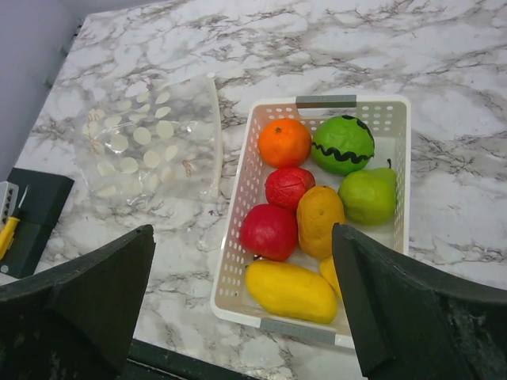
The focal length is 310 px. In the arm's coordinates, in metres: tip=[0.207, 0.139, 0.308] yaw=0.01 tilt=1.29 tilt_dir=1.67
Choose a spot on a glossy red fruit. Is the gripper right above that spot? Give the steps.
Glossy red fruit: at (268, 233)
Spot straight below the gripper: (314, 286)
Offset right in the picture ≈ -0.048 m
Offset up in the picture ≈ 0.063 m
Picture right, in the arm's axes = (cos(yaw), sin(yaw)) = (cos(0.01), sin(0.01)) = (1.000, 0.010)
Picture up, in the arm's axes = (-sin(yaw), cos(yaw)) = (-0.010, 1.000)
Move = offset right × picture right + offset up × picture up = -0.048 × (1.000, 0.010) + 0.063 × (-0.010, 1.000) = (-0.049, 0.063) m
Goal = tip + move = (0.207, 0.139) + (-0.049, 0.063) = (0.158, 0.202) m
Distance to move = √((-0.049)² + 0.063²) = 0.080 m
Lined up (within 0.02 m)? 0.080 ≥ 0.02, so no
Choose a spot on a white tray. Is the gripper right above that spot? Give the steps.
White tray: at (386, 114)
Spot straight below the gripper: (314, 286)
Offset right in the picture ≈ 0.113 m
Offset up in the picture ≈ 0.213 m
Picture right, in the arm's axes = (cos(yaw), sin(yaw)) = (cos(0.01), sin(0.01)) = (1.000, 0.010)
Picture up, in the arm's axes = (-sin(yaw), cos(yaw)) = (-0.010, 1.000)
Move = offset right × picture right + offset up × picture up = 0.113 × (1.000, 0.010) + 0.213 × (-0.010, 1.000) = (0.111, 0.214) m
Goal = tip + move = (0.207, 0.139) + (0.111, 0.214) = (0.318, 0.353) m
Distance to move = √(0.111² + 0.214²) = 0.241 m
Lined up (within 0.02 m)? 0.241 ≥ 0.02, so no
